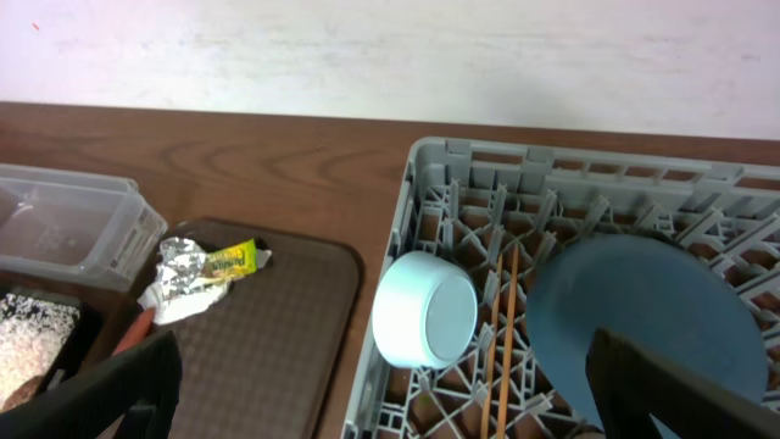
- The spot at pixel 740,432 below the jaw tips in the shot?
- yes
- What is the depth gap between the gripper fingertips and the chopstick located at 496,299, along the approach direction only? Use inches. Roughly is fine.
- 12 inches
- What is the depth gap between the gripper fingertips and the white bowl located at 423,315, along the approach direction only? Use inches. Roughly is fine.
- 8 inches
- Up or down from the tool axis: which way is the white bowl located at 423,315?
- down
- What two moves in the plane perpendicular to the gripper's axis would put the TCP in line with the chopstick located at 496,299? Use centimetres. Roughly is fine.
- right: 12 centimetres; down: 20 centimetres
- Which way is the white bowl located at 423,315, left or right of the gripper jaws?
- right
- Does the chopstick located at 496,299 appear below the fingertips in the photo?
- no
